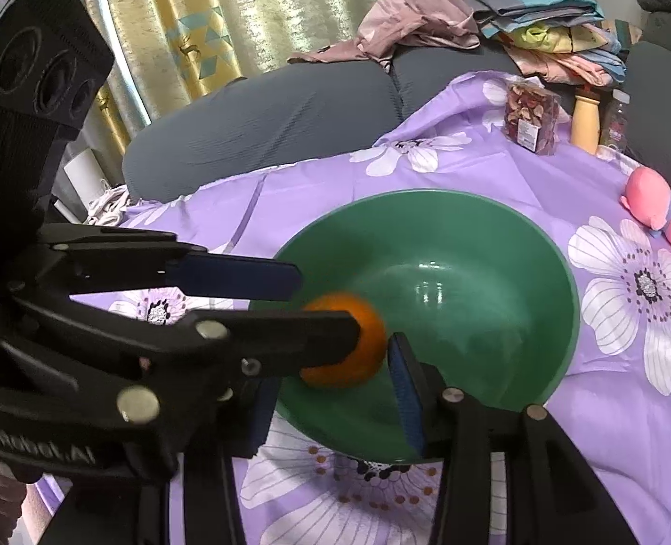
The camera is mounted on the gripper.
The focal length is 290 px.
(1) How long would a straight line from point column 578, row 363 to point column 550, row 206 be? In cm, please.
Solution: approx. 21.9 cm
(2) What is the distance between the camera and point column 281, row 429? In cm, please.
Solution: approx. 15.9 cm
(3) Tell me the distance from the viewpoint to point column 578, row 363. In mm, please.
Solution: approx. 156 mm
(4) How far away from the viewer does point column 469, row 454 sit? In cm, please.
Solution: approx. 5.3 cm
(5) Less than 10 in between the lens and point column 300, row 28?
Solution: no
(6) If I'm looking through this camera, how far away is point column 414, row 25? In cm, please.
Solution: approx. 37.7 cm
